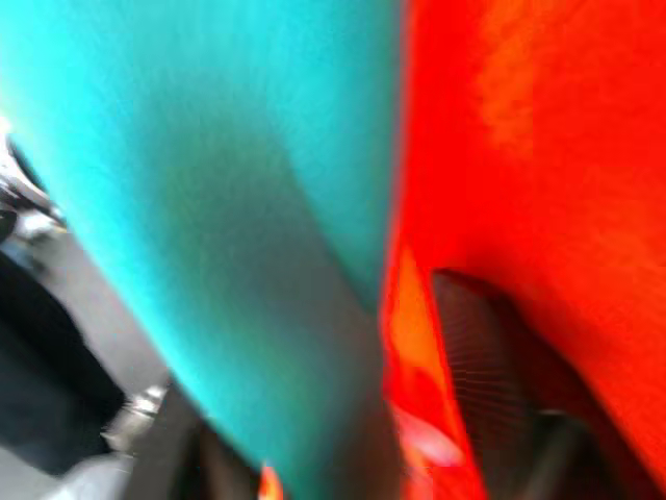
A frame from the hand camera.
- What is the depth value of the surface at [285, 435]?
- Maybe 0.062 m.
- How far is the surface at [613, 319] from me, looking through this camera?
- 0.066 m or so.
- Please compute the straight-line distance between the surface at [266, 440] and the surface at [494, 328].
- 0.041 m
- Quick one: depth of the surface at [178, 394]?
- Close to 0.061 m.
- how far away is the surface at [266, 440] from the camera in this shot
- 0.061 m.
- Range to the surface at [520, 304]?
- 0.076 m or so.
